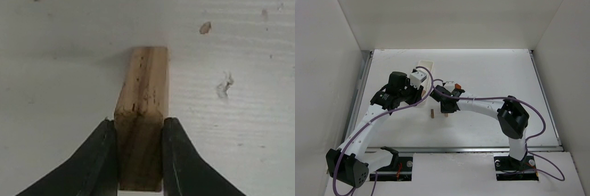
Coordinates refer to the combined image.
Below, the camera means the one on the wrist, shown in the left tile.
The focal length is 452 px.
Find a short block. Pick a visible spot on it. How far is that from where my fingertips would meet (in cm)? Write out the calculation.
Where the fingertips would meet: pixel (141, 128), depth ≈ 14.9 cm
Short block: pixel (143, 92), depth ≈ 14.8 cm
Ahead = object depth - fingertip depth = 14.8 - 14.9 = -0.1 cm
Right of the fingertips ≈ 0.1 cm
Down from the fingertips ≈ -1.2 cm
Total distance = √(ahead² + right² + down²) = √((-0.1)² + 0.1² + (-1.2)²) = 1.2 cm
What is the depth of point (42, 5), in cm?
18.6
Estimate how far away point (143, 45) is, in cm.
19.0
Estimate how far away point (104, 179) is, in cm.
9.5
